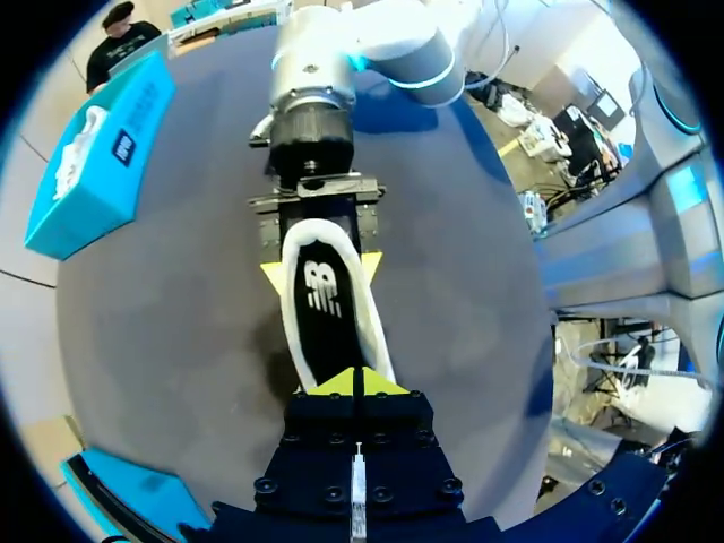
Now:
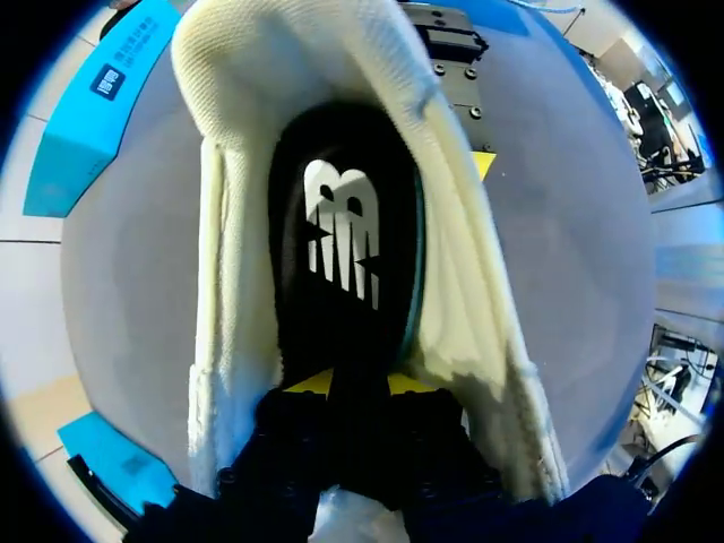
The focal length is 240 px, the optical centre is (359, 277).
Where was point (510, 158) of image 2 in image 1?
[403, 239]
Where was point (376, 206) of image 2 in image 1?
[334, 277]
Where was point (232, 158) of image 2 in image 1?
[290, 267]
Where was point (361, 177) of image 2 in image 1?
[327, 266]
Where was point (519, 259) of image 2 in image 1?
[410, 293]
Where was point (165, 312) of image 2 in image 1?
[202, 342]
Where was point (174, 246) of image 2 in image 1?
[210, 298]
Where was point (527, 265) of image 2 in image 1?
[415, 295]
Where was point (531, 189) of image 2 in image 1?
[416, 254]
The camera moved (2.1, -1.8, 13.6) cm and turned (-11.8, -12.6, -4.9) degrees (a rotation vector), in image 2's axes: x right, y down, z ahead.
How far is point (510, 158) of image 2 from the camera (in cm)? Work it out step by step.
In image 1: (403, 239)
Lens distortion: too large to triangulate
Depth ≈ 12.2 cm
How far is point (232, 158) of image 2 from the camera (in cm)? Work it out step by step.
In image 1: (290, 267)
Lens distortion: too large to triangulate
Depth ≈ 5.0 cm
